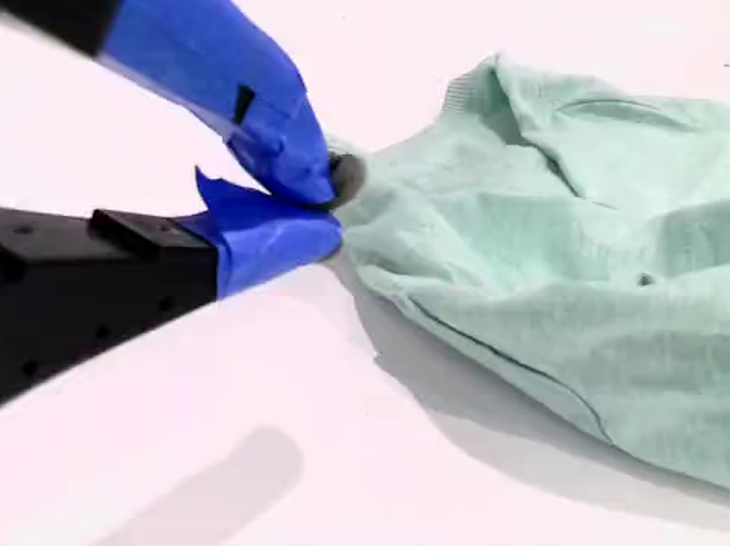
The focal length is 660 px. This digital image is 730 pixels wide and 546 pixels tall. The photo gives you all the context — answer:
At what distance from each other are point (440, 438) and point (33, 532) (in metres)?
0.081

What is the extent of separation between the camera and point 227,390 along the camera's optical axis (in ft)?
0.526

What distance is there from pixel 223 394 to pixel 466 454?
58mm

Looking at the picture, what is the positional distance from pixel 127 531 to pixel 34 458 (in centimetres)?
3.1

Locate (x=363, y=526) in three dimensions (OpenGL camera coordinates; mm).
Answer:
(0, -52, -130)

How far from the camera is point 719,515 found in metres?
0.124

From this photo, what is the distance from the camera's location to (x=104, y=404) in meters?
0.160

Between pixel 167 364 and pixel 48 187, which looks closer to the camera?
pixel 167 364

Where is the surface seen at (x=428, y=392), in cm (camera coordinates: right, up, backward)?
(1.5, -3.0, -15.4)

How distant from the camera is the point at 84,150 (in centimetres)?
27.9

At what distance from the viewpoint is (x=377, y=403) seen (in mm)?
153

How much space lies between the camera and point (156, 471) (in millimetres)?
144

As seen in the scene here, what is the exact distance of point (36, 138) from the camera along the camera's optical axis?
29.3cm

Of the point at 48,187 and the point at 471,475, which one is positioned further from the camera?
the point at 48,187

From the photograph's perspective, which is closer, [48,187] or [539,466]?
[539,466]

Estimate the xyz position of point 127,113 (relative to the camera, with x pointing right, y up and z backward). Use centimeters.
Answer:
(-10.8, 8.1, -30.7)

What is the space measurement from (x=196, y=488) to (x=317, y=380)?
3.6 cm

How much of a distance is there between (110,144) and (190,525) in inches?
7.83

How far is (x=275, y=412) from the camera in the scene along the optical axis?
15.4 cm

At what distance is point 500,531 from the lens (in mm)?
127

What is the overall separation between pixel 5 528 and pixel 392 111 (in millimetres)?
209
